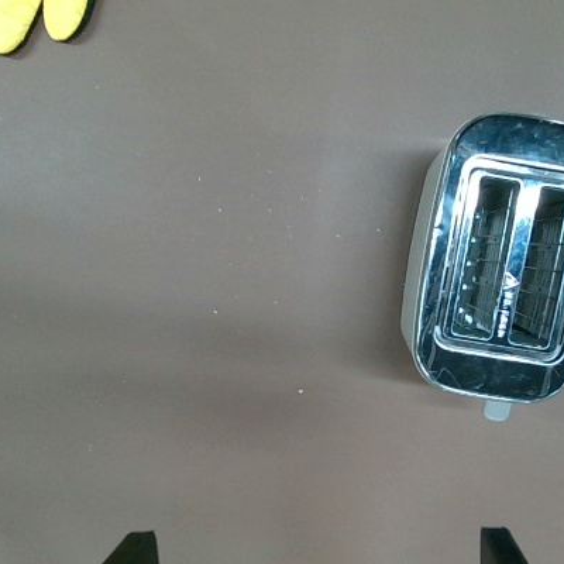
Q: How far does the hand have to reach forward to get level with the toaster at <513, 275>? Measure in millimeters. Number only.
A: 319
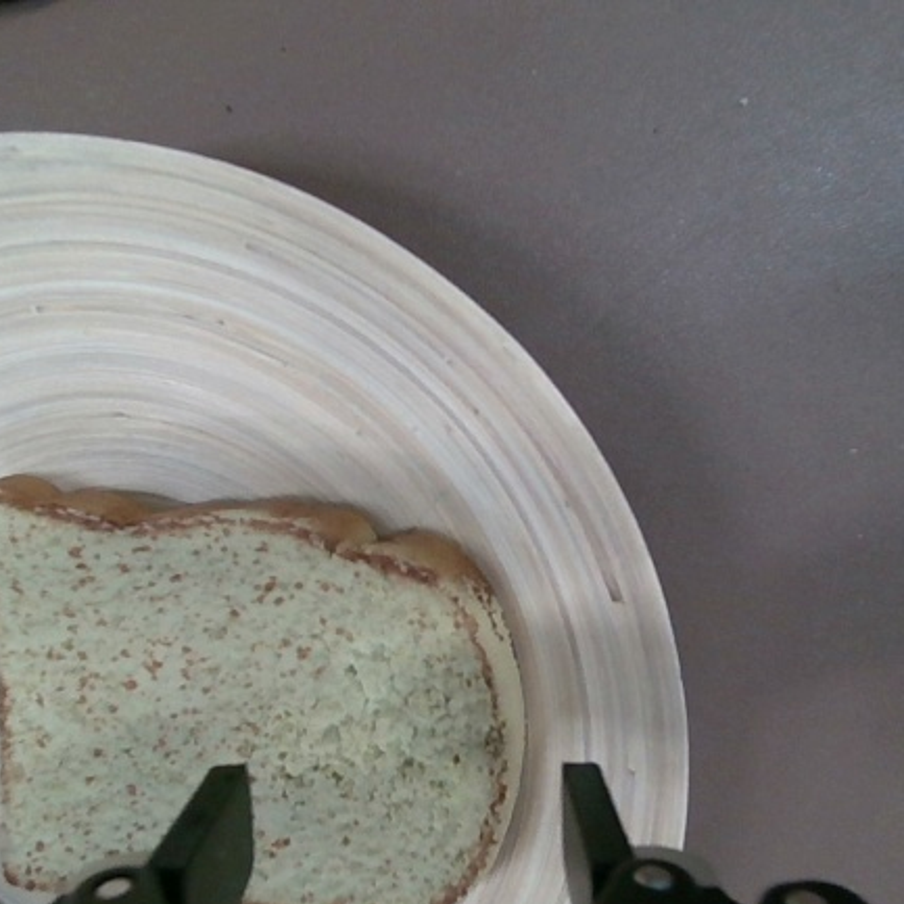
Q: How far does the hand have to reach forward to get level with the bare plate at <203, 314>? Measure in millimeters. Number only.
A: 45
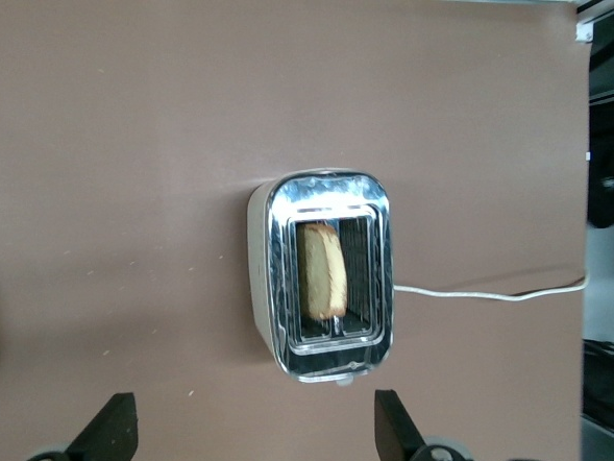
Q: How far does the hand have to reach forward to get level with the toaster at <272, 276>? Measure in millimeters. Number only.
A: 293
